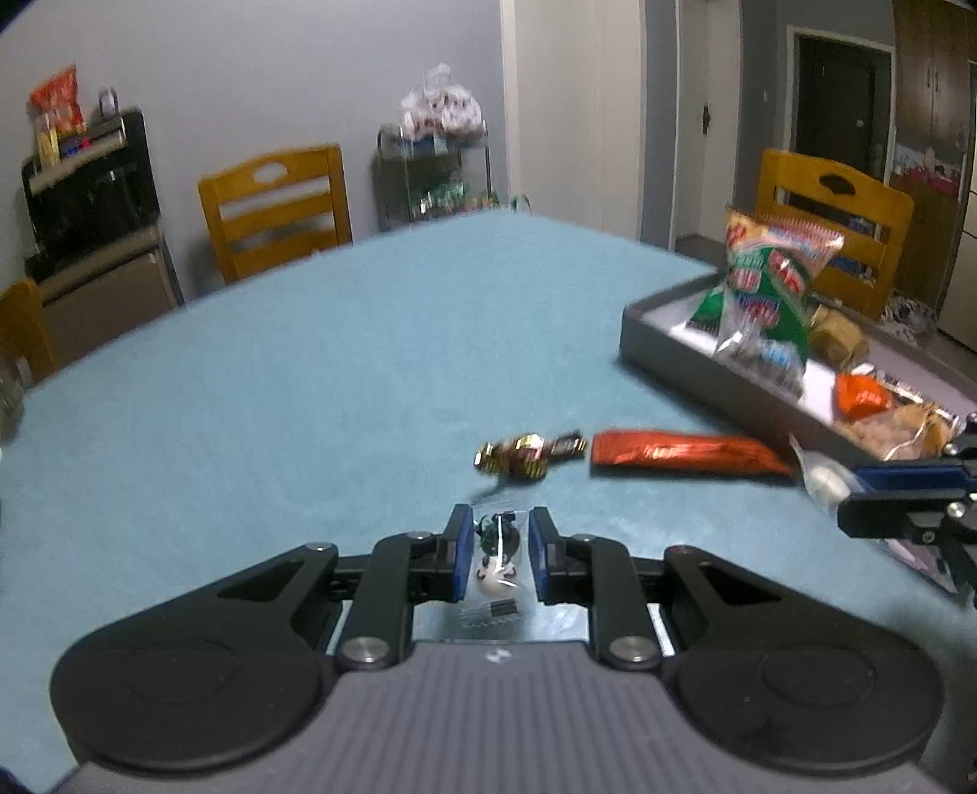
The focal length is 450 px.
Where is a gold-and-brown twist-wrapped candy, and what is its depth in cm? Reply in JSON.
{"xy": [526, 455], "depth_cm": 22.9}
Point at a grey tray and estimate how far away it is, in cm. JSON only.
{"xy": [684, 361], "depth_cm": 27.3}
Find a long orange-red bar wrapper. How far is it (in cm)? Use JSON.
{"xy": [684, 455], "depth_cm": 22.3}
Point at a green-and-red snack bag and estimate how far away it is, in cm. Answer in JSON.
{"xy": [770, 275], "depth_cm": 28.8}
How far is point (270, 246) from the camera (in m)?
1.124
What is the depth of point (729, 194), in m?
2.770
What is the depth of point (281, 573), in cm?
8.7
